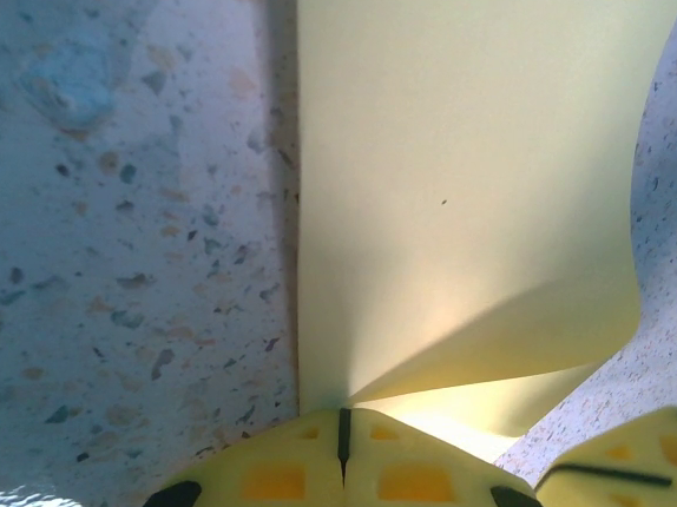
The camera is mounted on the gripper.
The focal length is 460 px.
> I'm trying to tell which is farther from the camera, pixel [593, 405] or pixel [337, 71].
pixel [593, 405]
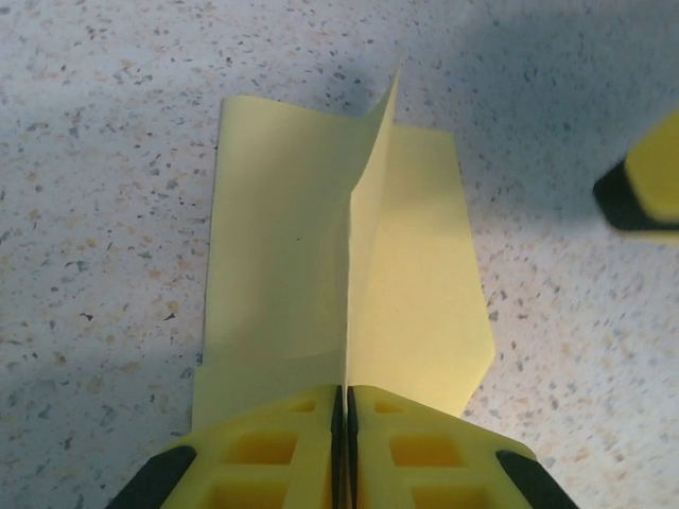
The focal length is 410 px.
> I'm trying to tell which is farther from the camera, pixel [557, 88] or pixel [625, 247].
pixel [557, 88]
